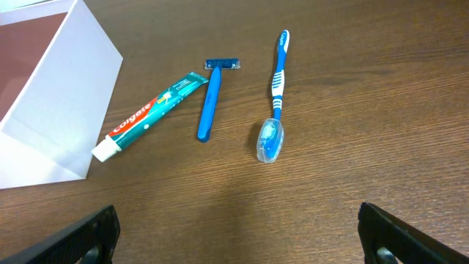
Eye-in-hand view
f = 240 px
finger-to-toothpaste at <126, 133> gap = 0.19 metres
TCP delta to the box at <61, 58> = Left by 0.17 metres / up by 0.04 metres / forward by 0.17 metres
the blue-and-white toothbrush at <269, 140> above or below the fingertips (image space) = Above
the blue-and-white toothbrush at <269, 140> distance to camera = 0.21 metres
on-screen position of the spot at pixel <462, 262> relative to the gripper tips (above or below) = Below
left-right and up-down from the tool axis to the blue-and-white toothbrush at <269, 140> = Right by 0.03 metres / down by 0.02 metres
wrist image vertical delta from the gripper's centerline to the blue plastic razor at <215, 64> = Up by 0.02 metres
